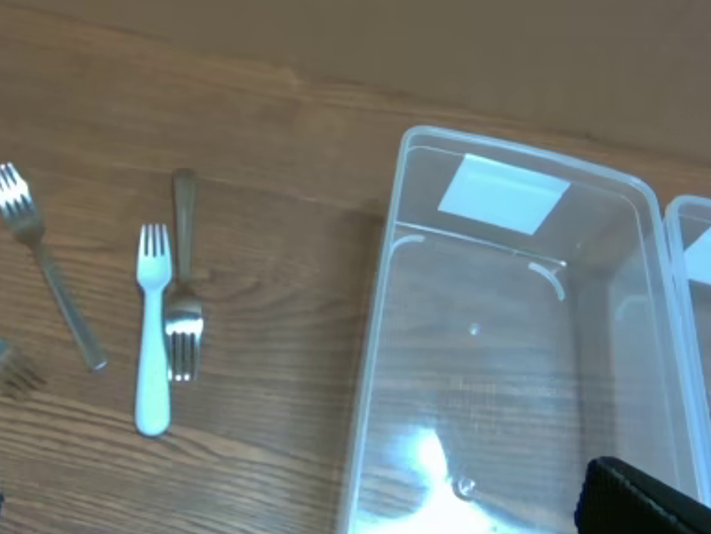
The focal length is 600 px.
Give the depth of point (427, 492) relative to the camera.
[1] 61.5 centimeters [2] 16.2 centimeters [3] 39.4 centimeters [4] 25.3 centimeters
[3] 39.4 centimeters
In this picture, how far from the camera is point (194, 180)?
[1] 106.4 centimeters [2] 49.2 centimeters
[2] 49.2 centimeters
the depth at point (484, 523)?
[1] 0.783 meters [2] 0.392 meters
[2] 0.392 meters
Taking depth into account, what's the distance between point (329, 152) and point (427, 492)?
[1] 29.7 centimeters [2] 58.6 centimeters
[1] 29.7 centimeters
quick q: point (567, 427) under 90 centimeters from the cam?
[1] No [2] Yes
[2] Yes
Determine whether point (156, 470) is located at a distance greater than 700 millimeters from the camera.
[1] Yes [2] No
[2] No
